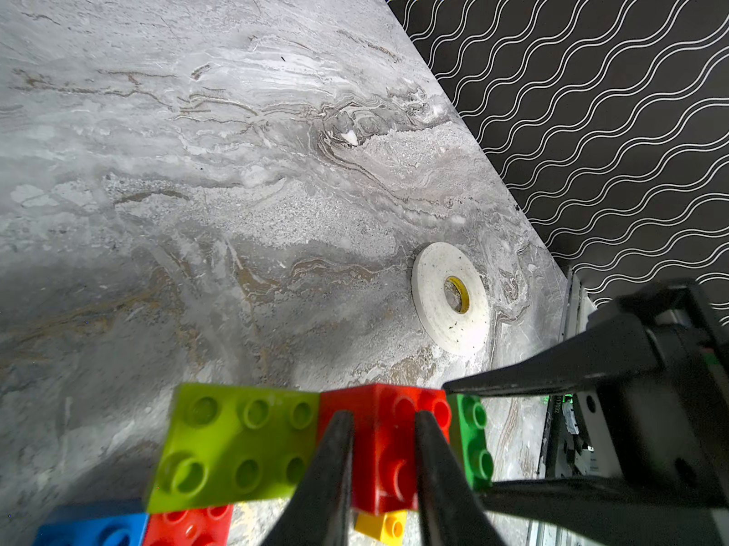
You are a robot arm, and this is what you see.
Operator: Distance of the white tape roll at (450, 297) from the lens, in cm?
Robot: ~34.4 centimeters
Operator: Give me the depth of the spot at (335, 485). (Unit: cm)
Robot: ~6.9 centimeters
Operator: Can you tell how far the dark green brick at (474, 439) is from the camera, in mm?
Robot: ~125 millimeters
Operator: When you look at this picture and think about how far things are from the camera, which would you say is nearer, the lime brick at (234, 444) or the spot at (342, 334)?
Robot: The lime brick at (234, 444)
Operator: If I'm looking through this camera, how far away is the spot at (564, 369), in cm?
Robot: ~11.6 centimeters
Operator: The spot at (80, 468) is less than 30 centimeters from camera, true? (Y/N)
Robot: Y
